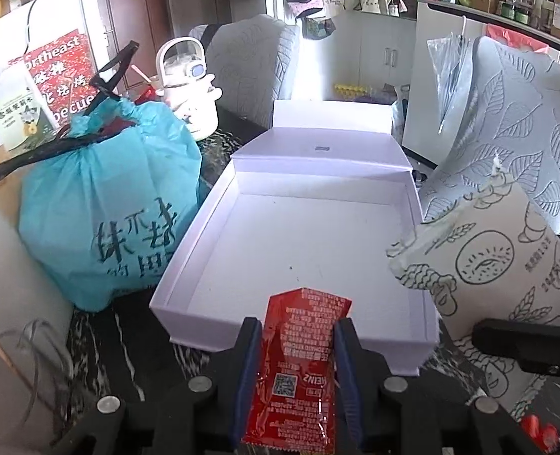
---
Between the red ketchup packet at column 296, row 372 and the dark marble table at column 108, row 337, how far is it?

~9.9 in

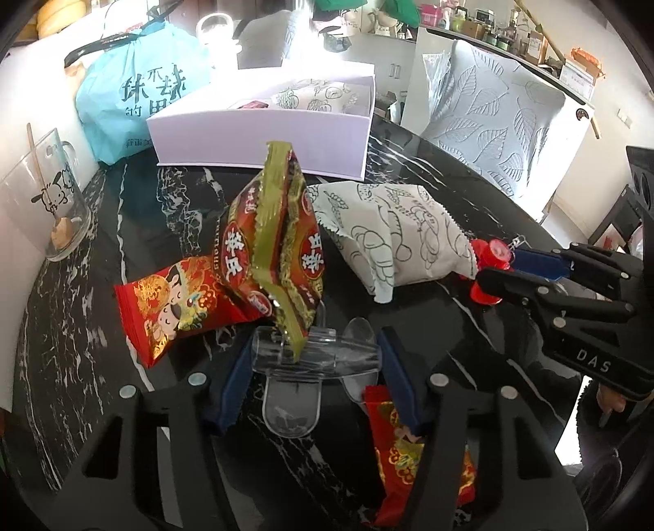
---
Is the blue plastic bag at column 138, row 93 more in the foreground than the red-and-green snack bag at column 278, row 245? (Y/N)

N

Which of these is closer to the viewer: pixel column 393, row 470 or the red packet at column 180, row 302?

pixel column 393, row 470

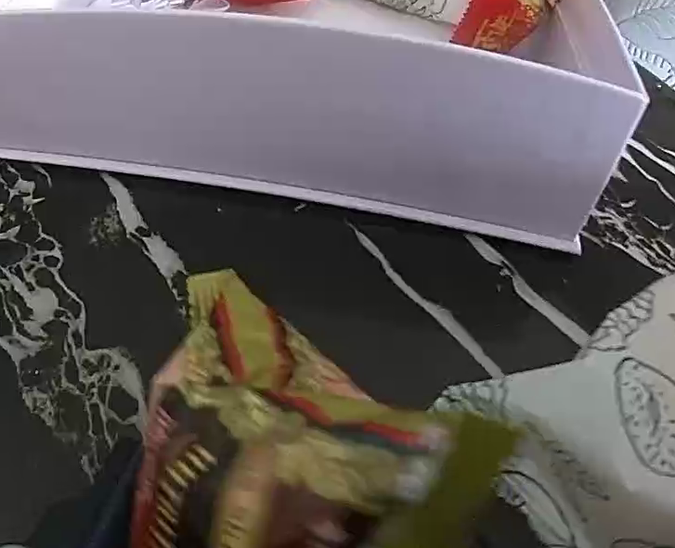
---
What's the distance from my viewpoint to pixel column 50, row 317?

~5.6 in

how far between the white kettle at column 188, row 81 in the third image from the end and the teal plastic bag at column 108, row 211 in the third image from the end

~13.5 in

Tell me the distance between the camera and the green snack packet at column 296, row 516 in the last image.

~2.6 in

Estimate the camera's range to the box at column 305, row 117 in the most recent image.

~5.9 in

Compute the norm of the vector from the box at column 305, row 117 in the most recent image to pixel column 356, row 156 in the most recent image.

~0.7 in

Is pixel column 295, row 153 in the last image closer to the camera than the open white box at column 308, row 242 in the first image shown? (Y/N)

Y

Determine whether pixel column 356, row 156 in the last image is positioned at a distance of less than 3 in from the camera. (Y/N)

N

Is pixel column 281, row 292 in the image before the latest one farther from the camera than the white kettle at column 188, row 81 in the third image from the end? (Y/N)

N

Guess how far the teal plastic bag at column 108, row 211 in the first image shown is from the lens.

~8.8 in

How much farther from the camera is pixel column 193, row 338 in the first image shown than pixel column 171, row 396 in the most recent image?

6.3 in

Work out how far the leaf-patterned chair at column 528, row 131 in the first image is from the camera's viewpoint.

~23.5 in

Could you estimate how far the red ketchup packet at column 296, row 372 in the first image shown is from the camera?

~4.4 in

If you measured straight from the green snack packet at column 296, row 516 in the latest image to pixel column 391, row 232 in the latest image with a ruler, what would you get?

~4.5 in

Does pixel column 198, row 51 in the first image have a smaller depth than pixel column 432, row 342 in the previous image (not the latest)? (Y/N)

N

